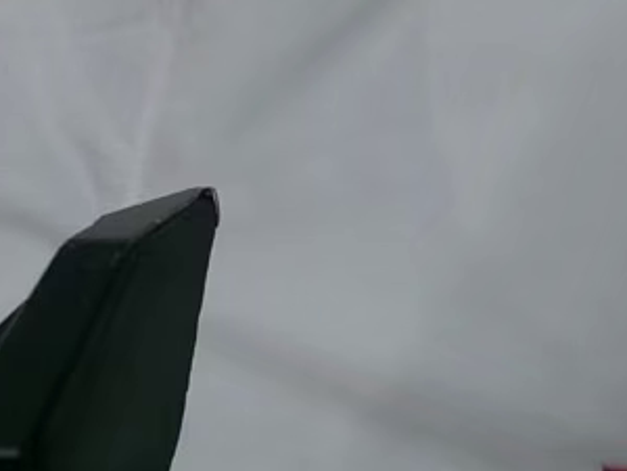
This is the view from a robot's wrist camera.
**Give me the range from the camera to pixel (540, 453). Use cm. Number only.**
19.5

**Give me the range from the camera to pixel (452, 19). Use cm. Number only.**
25.0

**Give me the range from the camera to pixel (569, 55). Use cm. Number only.**
22.7

**Give me the range from the camera to pixel (421, 202). Use cm. Number only.**
23.3

**Give me the range from the camera to pixel (153, 24). Use cm. Number only.**
30.3

**Give me the range from the camera to pixel (496, 222). Use cm. Number only.**
22.0

**Camera distance of pixel (448, 80)? Use cm. Number only.**
24.3

**what's the real distance pixel (448, 80) to pixel (421, 202)
Use cm. Number only.**
4.0

